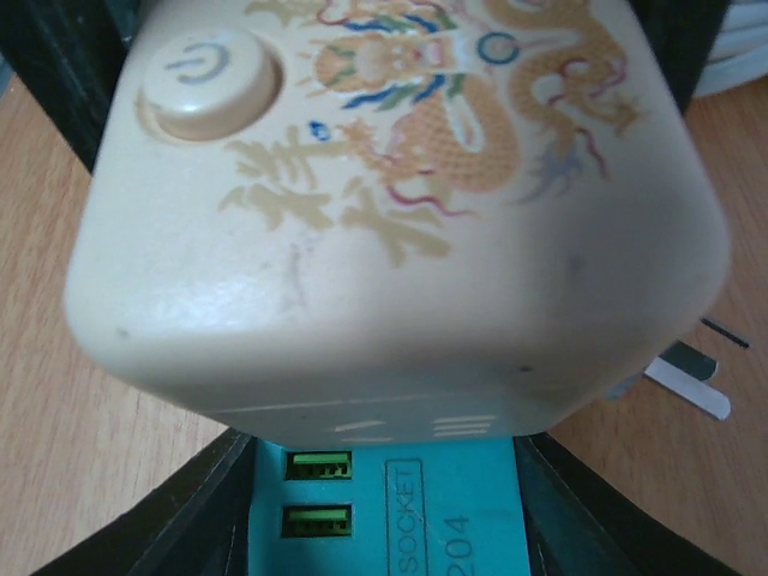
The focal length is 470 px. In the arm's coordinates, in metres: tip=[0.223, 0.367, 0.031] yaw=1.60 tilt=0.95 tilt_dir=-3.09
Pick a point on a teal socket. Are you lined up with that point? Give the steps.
Teal socket: at (463, 516)
Going straight down, the gripper lands at: (383, 451)
Error right in the picture: about 0.014 m
Error up in the picture: about -0.012 m
Picture right, in the arm's axes = (cos(yaw), sin(yaw)) = (cos(1.60), sin(1.60)) = (-0.029, 1.000)
Picture up, in the arm's axes = (-sin(yaw), cos(yaw)) = (-1.000, -0.029)
Move = error right * picture right + error up * picture up = 0.014 * (-0.029, 1.000) + (-0.012) * (-1.000, -0.029) = (0.012, 0.014) m
Goal = tip + move = (0.223, 0.367) + (0.012, 0.014) = (0.235, 0.381) m
Distance to move = sqrt(0.012^2 + 0.014^2) = 0.018 m
Lined up (within 0.02 m)? 0.018 < 0.02, so yes
